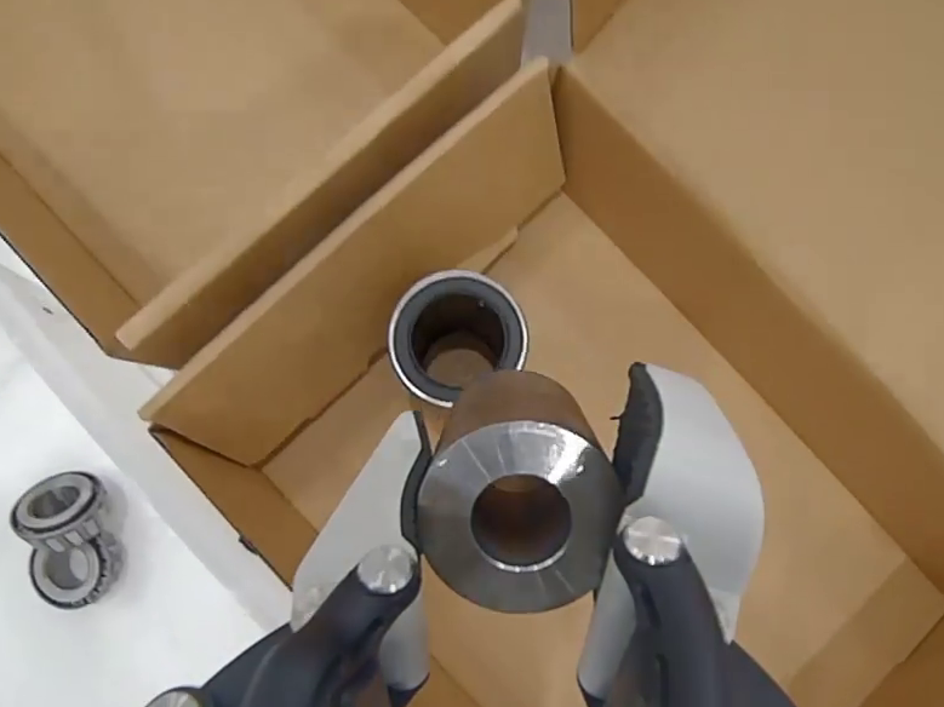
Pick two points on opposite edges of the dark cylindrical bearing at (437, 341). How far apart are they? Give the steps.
Actual size ≈ 4.9 cm
Edges: (393, 365), (513, 300)
Size in the image = √((513 - 393)² + (365 - 300)²) = 136 px
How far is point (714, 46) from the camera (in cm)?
20.0
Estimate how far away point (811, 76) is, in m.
0.19
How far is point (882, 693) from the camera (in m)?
0.27
